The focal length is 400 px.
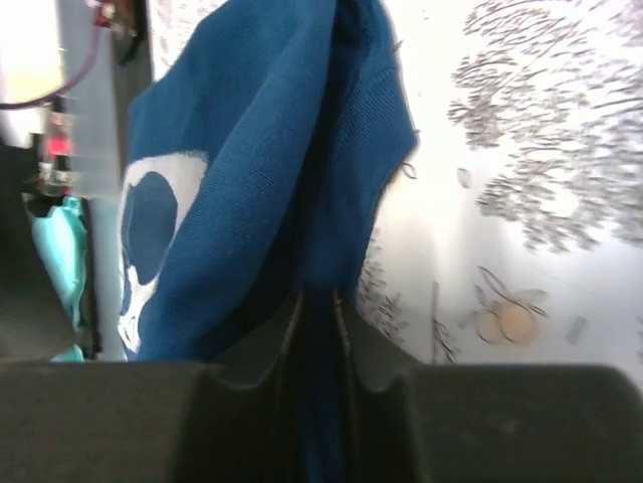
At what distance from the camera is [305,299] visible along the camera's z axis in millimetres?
142

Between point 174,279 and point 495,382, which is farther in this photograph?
point 174,279

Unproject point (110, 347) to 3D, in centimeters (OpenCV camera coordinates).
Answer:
(-27.9, 13.4, 51.6)

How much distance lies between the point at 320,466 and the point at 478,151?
11.3 centimetres

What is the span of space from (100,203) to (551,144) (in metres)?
0.537

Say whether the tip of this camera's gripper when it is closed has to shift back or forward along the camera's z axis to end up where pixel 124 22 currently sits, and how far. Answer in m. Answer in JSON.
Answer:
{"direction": "forward", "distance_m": 0.202}

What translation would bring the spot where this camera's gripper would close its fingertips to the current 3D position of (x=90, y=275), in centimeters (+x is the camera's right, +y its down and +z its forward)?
(-34.2, 2.4, 43.3)

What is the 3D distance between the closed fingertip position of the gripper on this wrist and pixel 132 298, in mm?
115

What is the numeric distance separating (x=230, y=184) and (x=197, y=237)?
19mm

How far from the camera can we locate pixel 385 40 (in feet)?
0.396

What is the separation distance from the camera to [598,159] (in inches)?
3.32

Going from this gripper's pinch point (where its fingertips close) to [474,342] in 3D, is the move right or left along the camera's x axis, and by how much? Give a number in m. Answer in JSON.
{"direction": "right", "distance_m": 0.044}

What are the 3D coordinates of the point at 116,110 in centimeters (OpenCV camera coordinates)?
(-21.8, -14.4, 41.4)

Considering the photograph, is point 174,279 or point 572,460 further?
point 174,279

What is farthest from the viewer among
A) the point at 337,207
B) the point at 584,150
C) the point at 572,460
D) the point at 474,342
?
the point at 337,207

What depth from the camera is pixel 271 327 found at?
10.4cm

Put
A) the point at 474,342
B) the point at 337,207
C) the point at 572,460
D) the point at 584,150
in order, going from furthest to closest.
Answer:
the point at 337,207 > the point at 474,342 > the point at 584,150 > the point at 572,460

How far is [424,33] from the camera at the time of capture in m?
0.116

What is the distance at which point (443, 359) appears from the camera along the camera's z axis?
11.8 centimetres

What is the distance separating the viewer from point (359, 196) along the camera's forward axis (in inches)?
5.06

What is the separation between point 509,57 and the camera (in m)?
0.097

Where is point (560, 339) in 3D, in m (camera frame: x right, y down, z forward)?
(0.056, 0.022, 0.092)

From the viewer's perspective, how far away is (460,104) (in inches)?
4.27

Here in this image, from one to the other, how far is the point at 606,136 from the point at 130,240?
0.688 ft

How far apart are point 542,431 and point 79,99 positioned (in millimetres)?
711

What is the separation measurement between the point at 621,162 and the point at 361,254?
75mm
